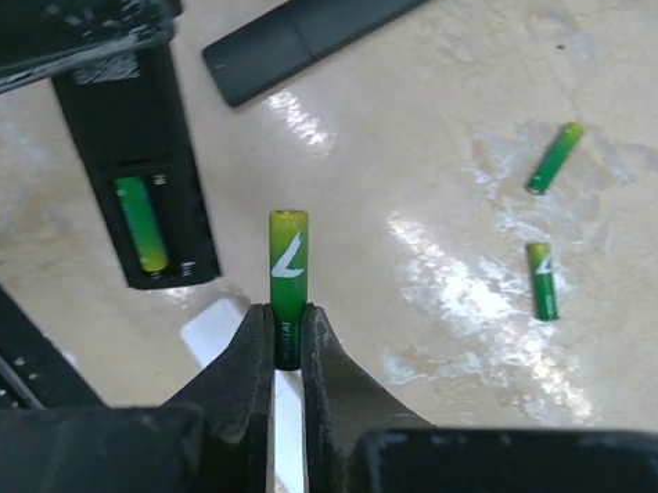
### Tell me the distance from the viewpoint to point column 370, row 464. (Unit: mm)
35

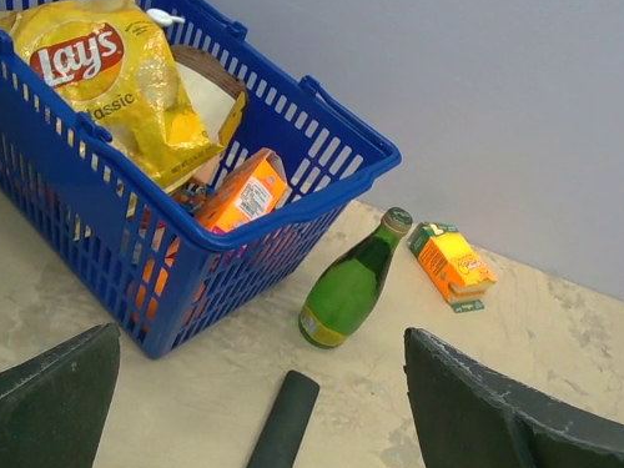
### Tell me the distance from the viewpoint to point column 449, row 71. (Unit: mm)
682

